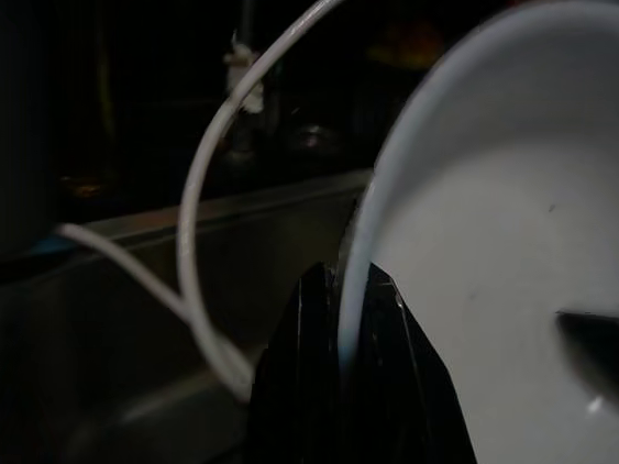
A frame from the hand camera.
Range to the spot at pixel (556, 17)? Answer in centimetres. 8.4 cm
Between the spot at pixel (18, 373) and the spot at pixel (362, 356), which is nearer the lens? The spot at pixel (362, 356)
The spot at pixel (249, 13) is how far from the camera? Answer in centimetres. 39.9 cm
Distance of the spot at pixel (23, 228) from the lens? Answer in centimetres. 30.3 cm
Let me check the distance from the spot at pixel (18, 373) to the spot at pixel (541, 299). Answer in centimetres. 31.3 cm
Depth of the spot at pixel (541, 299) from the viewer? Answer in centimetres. 14.0 cm
